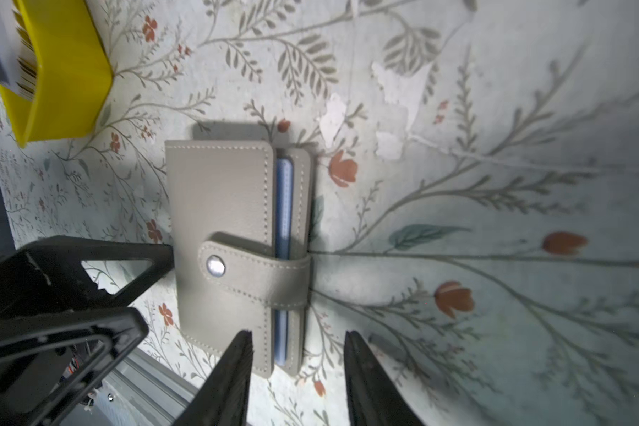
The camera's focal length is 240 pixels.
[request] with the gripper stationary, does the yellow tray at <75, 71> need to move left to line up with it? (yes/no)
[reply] No
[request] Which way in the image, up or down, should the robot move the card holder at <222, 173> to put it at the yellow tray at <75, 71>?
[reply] Up
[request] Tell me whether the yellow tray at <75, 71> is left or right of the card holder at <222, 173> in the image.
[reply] Left
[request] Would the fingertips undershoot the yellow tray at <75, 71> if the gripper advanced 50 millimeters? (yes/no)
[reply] Yes
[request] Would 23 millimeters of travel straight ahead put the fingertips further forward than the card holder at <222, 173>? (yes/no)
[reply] No
